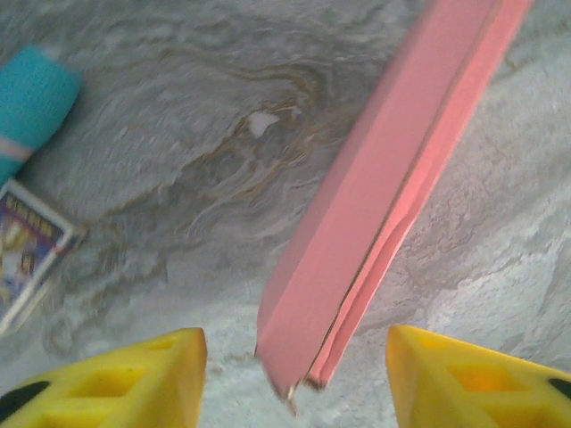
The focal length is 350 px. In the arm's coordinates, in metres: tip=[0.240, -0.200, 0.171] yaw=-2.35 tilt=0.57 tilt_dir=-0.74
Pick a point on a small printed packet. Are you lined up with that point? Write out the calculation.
Small printed packet: pixel (27, 250)
Where the gripper would land: (296, 332)
Gap right in the image ≈ -0.187 m
Gap up in the image ≈ 0.028 m
Image right, in the arm's axes = (cos(yaw), sin(yaw)) = (cos(-2.35), sin(-2.35)) = (-0.703, -0.711)
Image up, in the arm's axes = (-sin(yaw), cos(yaw)) = (0.711, -0.703)
Move = gap right × image right + gap up × image up = -0.187 × (-0.703, -0.711) + 0.028 × (0.711, -0.703) = (0.151, 0.113) m
New position = tip + move = (0.240, -0.200) + (0.151, 0.113) = (0.391, -0.087) m
Length of the move = √(0.151² + 0.113²) = 0.189 m
Lined up (within 0.02 m)? 0.189 ≥ 0.02, so no
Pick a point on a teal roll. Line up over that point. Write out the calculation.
Teal roll: pixel (31, 102)
Where the gripper would land: (296, 332)
Gap right in the image ≈ -0.174 m
Gap up in the image ≈ 0.123 m
Image right, in the arm's axes = (cos(yaw), sin(yaw)) = (cos(-2.35), sin(-2.35)) = (-0.703, -0.711)
Image up, in the arm's axes = (-sin(yaw), cos(yaw)) = (0.711, -0.703)
Move = gap right × image right + gap up × image up = -0.174 × (-0.703, -0.711) + 0.123 × (0.711, -0.703) = (0.210, 0.037) m
New position = tip + move = (0.240, -0.200) + (0.210, 0.037) = (0.450, -0.163) m
Length of the move = √(0.210² + 0.037²) = 0.213 m
Lined up before moving (within 0.02 m)? 0.213 ≥ 0.02, so no
